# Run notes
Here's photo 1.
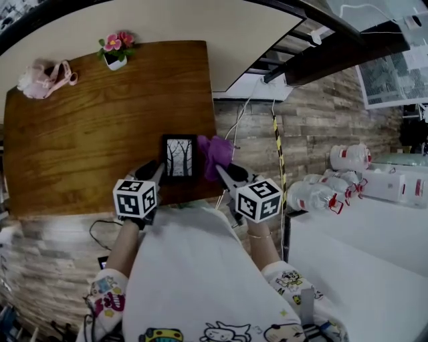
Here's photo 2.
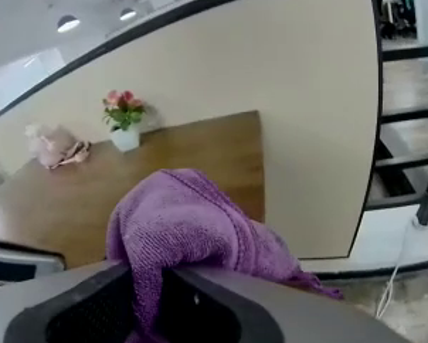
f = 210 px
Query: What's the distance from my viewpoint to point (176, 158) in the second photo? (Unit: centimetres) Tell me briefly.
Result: That's 44.1 centimeters.
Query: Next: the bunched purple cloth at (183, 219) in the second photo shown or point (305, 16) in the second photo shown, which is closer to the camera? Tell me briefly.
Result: I'd say the bunched purple cloth at (183, 219) in the second photo shown.
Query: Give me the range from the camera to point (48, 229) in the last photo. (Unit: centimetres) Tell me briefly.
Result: 33.6 centimeters, roughly.
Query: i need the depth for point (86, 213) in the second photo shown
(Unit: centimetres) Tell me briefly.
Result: It's roughly 35.5 centimeters from the lens.
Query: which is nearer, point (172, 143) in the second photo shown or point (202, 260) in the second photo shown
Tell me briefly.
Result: Point (202, 260) in the second photo shown is nearer.
